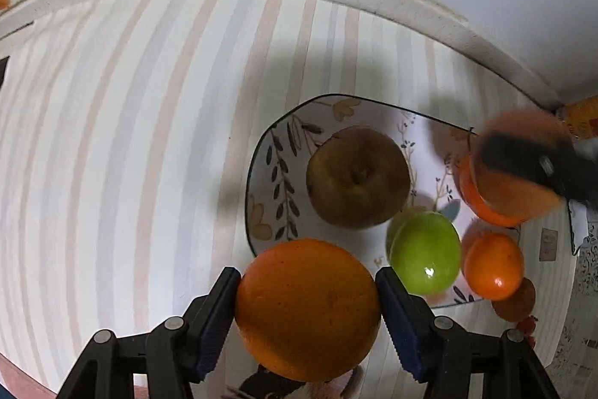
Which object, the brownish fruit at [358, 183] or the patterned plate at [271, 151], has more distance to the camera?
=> The patterned plate is further.
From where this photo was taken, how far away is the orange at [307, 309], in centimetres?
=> Its depth is about 8.6 centimetres.
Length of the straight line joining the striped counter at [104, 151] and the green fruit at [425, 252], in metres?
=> Roughly 0.256 metres in a straight line.
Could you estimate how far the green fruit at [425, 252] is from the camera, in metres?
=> I'd estimate 0.156 metres.
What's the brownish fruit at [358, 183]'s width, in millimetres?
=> It's about 63 millimetres across.
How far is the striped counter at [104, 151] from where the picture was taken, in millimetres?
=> Roughly 167 millimetres from the viewpoint.
